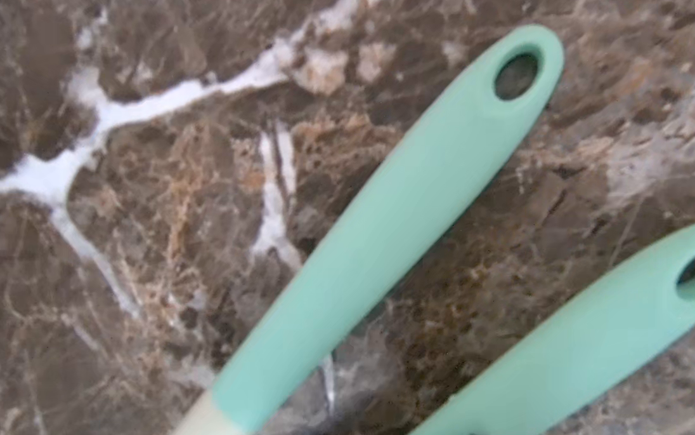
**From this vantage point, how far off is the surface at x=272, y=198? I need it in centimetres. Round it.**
12 cm, roughly.

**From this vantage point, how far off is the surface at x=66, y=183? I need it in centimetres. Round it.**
14 cm, roughly.

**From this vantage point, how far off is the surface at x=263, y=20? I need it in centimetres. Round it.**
12 cm, roughly.

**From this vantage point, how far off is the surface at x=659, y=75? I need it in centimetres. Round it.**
9 cm, roughly.

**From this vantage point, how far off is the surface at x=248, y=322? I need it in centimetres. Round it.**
12 cm, roughly.

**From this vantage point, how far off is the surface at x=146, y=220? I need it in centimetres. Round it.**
13 cm, roughly.

